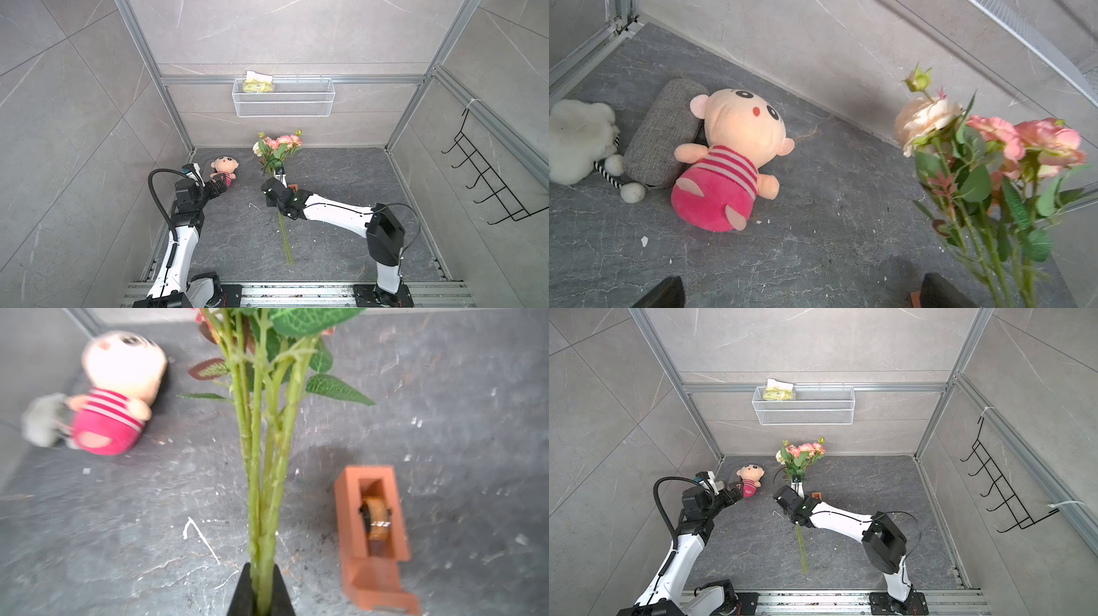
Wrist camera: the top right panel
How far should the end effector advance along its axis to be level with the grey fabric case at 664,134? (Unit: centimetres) 21.6
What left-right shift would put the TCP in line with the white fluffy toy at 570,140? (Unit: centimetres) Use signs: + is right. -23.7
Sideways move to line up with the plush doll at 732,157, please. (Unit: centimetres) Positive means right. -8.1
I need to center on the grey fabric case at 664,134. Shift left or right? left
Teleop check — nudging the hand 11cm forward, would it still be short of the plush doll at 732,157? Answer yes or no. Yes.
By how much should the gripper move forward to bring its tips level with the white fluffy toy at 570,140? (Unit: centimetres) 16.8
